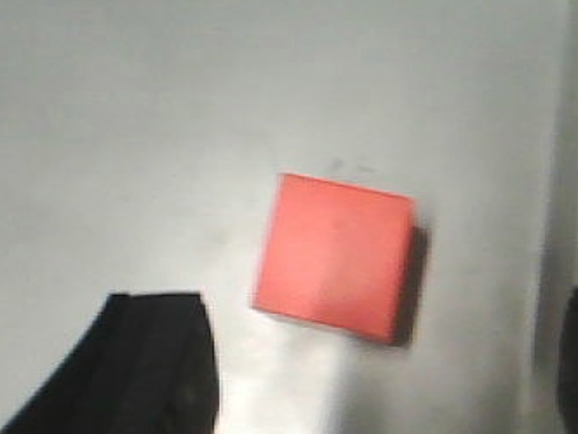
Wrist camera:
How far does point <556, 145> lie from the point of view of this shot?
0.247 m
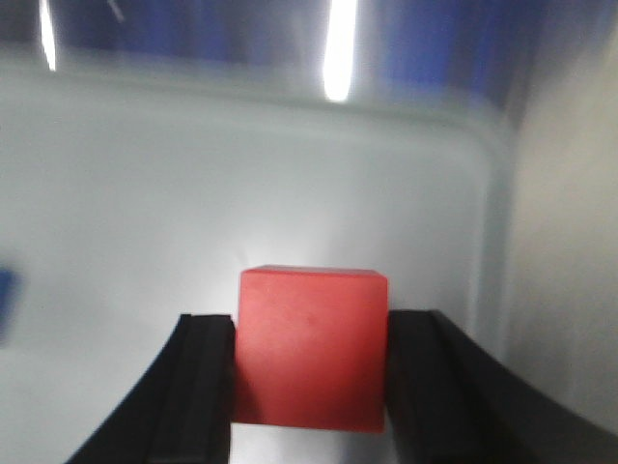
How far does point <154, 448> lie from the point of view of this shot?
0.077 m
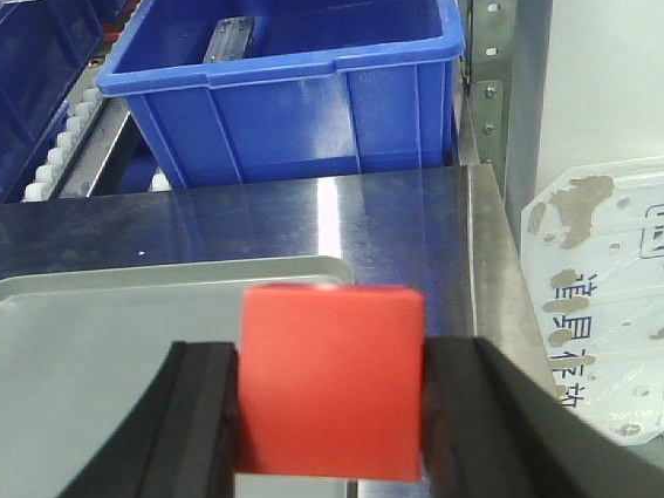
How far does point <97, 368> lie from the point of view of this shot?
0.441 m
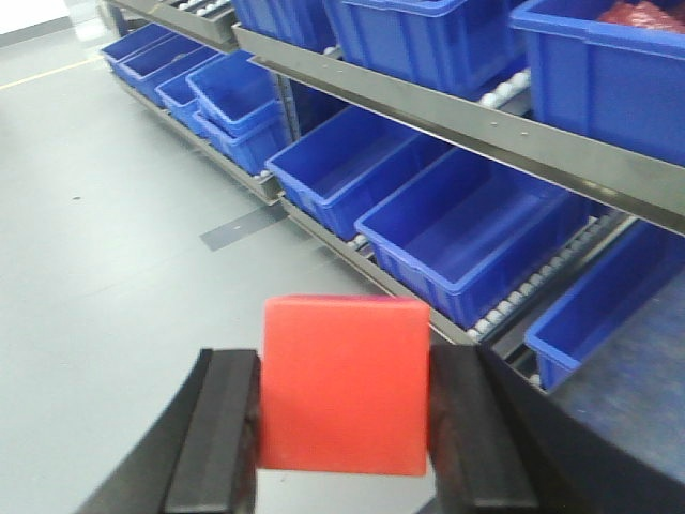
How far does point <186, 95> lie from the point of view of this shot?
2.227 m
